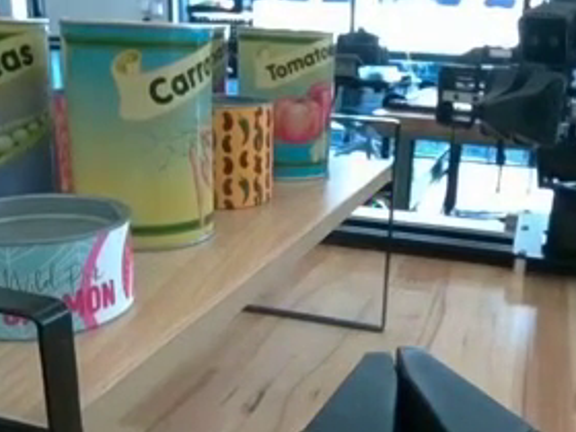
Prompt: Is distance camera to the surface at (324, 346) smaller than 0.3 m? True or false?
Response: false

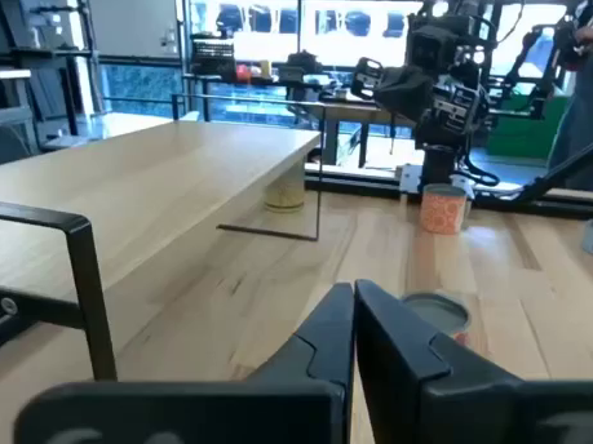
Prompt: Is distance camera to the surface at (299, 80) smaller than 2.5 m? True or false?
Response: false

